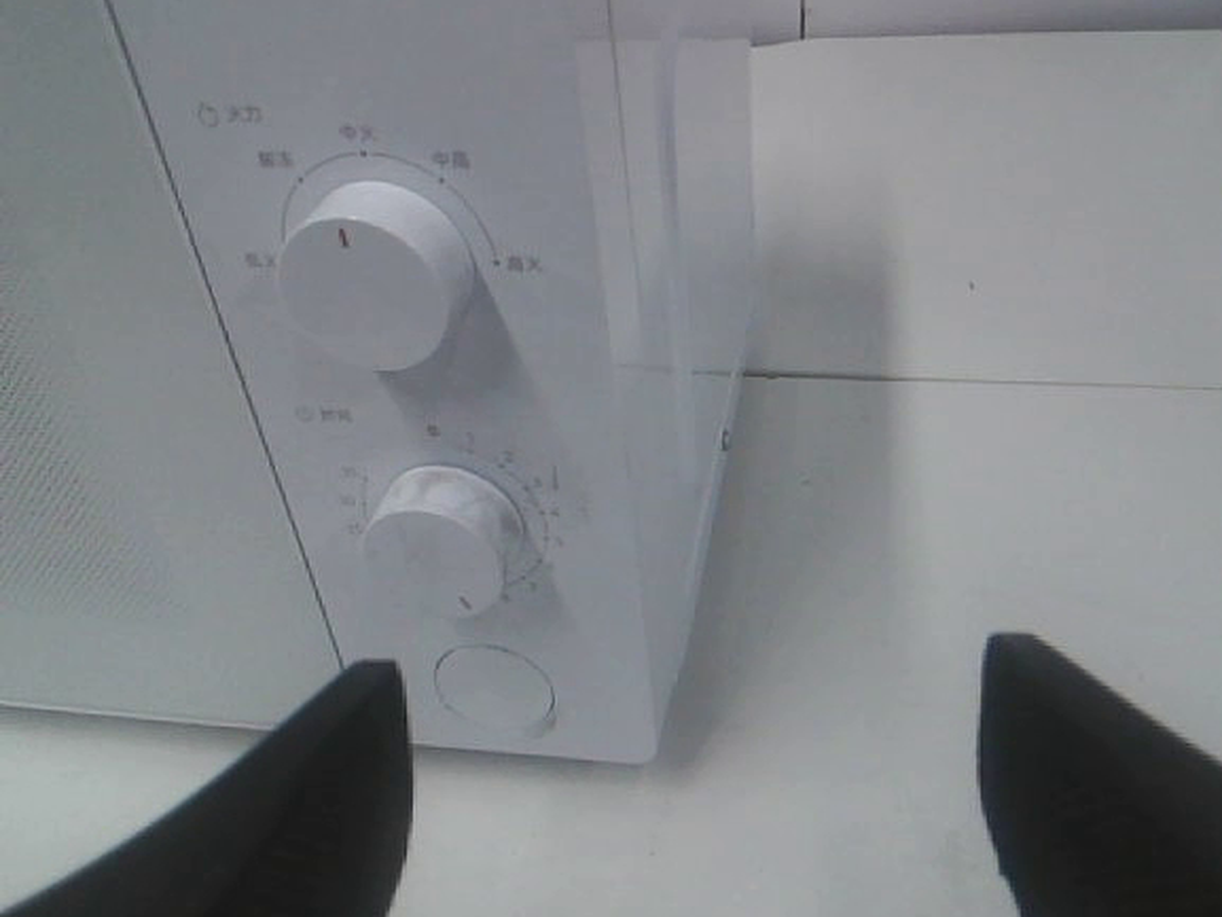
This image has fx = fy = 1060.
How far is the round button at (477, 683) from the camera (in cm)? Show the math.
Physical size ≈ 3.6 cm
Endpoints: (435, 669), (553, 709)
Size in the image = √((553 − 435)² + (709 − 669)²) = 125 px
Distance = focal length × physical size ÷ size in the image = 1060 × 3.6 ÷ 125 = 30.5 cm
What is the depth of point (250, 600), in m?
0.300
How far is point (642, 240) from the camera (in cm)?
26.5
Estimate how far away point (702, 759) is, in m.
0.332
